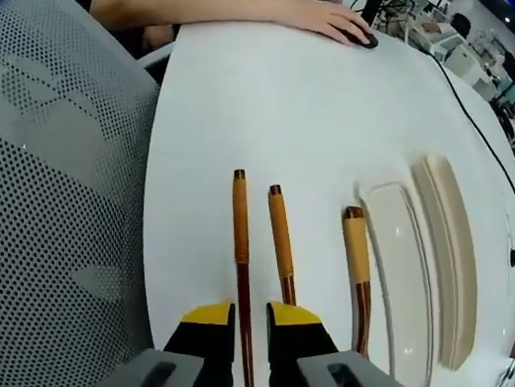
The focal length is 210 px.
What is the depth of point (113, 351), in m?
0.112
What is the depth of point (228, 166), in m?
0.148
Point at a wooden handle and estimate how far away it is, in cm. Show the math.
Location: (241, 225)
Opposite edges: (238, 170), (241, 262)
Size in the image = √((241 − 238)² + (262 − 170)²) = 92 px
Actual size ≈ 6.3 cm
Depth = focal length × actual size / size in the image = 210 × 6.3 / 92 = 14.4 cm
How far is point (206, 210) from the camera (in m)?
0.139
